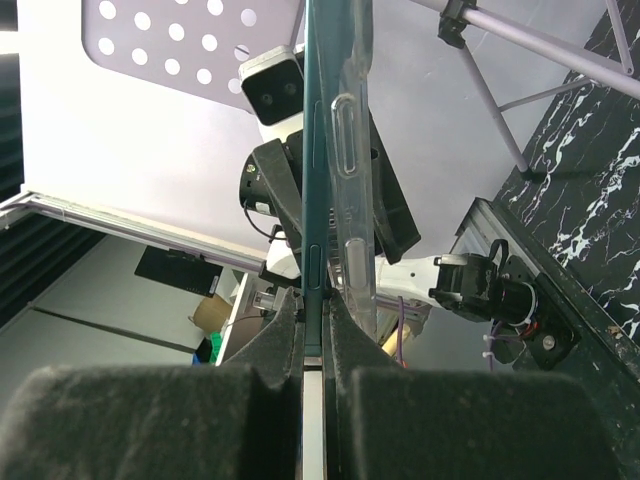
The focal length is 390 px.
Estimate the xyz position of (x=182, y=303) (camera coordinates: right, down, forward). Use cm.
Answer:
(-121.9, 52.5, 345.4)

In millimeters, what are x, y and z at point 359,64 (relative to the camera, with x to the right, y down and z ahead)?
(9, -42, 91)

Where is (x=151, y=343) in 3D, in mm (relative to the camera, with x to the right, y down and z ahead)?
(-1355, 797, 3126)

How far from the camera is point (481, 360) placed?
0.646 metres

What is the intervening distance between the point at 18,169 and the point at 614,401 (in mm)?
3222

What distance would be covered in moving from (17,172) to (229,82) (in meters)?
2.765

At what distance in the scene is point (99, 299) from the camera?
3.306 meters

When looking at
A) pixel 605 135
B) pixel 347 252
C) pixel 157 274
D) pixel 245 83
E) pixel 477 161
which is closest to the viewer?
pixel 347 252

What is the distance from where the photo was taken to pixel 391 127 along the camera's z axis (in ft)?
2.460

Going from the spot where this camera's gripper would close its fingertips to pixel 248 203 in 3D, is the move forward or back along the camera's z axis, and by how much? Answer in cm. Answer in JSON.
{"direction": "forward", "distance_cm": 21.3}

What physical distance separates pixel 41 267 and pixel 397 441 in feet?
12.964

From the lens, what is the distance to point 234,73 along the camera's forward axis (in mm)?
523

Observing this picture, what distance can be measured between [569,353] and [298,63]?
0.465 metres

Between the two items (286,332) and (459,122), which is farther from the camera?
(459,122)

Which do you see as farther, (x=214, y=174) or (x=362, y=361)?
(x=214, y=174)

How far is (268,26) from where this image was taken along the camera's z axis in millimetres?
496

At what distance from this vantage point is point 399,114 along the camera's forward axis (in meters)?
0.737

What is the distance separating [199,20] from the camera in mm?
493

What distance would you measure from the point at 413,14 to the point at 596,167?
1.246ft

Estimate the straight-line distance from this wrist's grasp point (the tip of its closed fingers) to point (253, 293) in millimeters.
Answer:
942

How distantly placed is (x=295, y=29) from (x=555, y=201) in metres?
0.446

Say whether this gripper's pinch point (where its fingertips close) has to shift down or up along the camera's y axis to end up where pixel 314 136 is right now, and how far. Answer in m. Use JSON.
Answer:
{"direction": "up", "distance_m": 0.047}

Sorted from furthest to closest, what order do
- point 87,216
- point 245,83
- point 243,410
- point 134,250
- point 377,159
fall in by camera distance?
point 134,250
point 87,216
point 245,83
point 377,159
point 243,410

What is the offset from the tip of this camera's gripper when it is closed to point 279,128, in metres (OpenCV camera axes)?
(-0.029, -0.106, 0.142)

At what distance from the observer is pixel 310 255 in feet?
0.383

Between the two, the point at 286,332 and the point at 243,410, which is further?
the point at 286,332

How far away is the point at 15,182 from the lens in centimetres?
253.4
